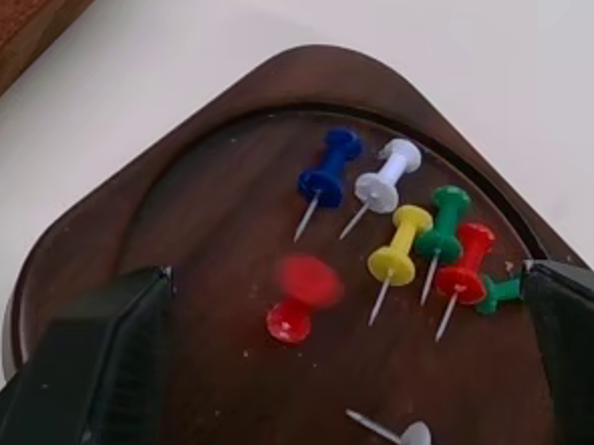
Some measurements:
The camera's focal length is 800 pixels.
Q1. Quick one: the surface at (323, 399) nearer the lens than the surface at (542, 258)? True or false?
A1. true

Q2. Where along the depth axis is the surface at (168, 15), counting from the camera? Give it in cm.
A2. ~14.4 centimetres

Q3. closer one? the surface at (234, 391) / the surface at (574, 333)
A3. the surface at (574, 333)

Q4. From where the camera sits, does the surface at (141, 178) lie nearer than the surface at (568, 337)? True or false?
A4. false

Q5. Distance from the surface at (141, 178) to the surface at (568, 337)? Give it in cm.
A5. ~6.5 centimetres

